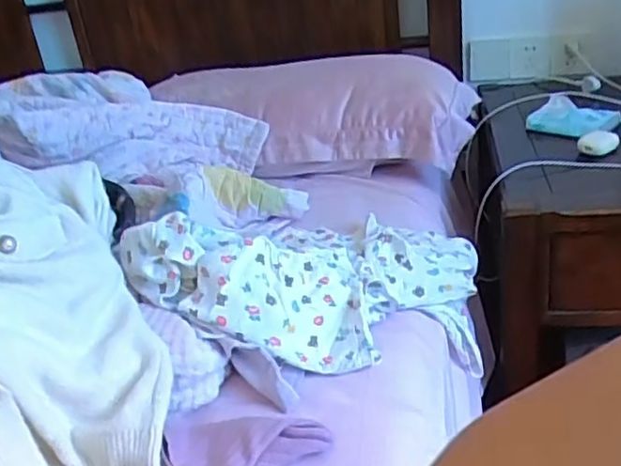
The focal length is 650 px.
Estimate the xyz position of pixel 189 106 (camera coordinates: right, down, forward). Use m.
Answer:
(-0.211, -0.220, 1.139)

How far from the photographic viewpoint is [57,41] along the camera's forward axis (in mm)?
1627

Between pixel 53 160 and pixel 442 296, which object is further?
pixel 53 160

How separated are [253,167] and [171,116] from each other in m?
0.166

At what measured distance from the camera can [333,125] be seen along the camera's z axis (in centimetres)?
108.9

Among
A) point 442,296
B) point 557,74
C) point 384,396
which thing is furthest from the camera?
point 557,74

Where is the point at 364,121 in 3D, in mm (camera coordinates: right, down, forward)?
(88, -180, 1060)

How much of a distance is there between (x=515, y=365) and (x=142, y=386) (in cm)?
62.4

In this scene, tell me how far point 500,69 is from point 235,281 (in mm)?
904

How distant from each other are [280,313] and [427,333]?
18.1 centimetres

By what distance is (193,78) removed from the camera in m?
1.303

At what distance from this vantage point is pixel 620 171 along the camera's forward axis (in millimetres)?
931

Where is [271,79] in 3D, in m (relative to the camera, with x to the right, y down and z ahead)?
(-0.075, -0.292, 1.245)

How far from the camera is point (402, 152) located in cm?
104.0

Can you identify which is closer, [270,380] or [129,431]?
[129,431]

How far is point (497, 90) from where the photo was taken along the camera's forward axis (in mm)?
1328

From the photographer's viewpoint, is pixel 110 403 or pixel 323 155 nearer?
pixel 110 403

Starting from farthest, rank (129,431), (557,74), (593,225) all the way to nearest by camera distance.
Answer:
(557,74) → (593,225) → (129,431)

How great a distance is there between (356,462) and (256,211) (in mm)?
478

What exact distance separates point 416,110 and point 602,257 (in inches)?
14.85

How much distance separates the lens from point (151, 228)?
2.277ft

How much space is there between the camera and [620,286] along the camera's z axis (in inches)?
35.07

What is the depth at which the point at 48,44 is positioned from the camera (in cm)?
163.2
